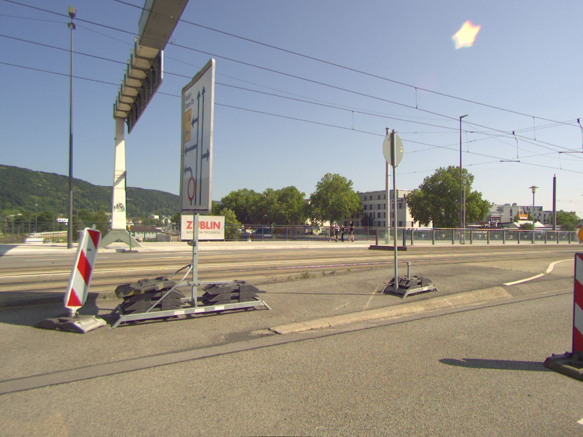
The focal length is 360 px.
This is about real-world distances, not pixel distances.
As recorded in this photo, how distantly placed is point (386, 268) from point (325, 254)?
4.33 metres

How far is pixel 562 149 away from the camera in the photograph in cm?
2026

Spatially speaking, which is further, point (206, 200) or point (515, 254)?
point (515, 254)

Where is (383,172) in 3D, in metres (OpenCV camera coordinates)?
(7.97, -3.86, 31.48)

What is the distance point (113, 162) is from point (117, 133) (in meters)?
1.65

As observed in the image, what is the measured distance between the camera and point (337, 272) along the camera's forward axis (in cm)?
889

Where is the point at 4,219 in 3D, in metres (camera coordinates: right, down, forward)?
(-17.16, 0.05, 20.99)

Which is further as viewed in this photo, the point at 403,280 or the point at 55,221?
the point at 55,221

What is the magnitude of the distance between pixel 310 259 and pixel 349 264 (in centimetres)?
151

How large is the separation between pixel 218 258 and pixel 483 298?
7.72 m

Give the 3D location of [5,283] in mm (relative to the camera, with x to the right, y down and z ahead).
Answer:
(-5471, 1190, 6697)

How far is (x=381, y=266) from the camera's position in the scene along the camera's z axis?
10.1 meters

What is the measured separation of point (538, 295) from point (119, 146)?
20.3m

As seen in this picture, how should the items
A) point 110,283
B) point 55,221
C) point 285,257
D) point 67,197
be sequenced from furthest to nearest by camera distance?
point 55,221 > point 67,197 > point 285,257 > point 110,283

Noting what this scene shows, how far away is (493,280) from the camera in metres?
8.08

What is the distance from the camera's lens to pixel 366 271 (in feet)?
30.4

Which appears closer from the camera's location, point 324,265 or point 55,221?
point 324,265

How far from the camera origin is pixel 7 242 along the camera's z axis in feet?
66.4

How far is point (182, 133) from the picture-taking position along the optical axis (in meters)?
5.81

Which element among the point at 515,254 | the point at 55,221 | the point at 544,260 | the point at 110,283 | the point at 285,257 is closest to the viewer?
the point at 110,283

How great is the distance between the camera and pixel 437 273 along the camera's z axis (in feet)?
29.9

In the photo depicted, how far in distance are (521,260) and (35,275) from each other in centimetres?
1445

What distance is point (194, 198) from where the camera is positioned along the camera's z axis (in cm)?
542
